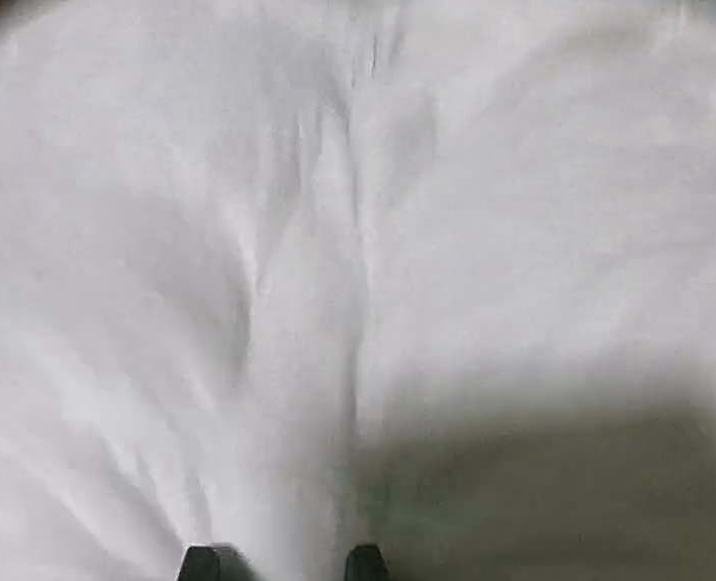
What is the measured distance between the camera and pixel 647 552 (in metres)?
0.111

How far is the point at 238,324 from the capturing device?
15.2 cm

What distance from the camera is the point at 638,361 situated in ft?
0.461

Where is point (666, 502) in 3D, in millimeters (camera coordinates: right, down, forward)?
(69, 42, 118)

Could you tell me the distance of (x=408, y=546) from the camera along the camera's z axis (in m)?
0.116

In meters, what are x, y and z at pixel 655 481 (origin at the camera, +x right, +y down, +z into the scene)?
(0.067, 0.038, 0.121)

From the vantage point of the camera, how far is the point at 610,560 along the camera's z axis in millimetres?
111

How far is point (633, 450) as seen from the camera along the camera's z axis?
0.414 ft

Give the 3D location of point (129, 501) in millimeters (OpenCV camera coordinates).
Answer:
(-50, 46, 125)

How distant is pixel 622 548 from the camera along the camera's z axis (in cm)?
11.2

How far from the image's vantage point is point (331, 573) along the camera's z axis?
0.369 ft

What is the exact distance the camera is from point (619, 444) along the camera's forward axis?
12.7 centimetres
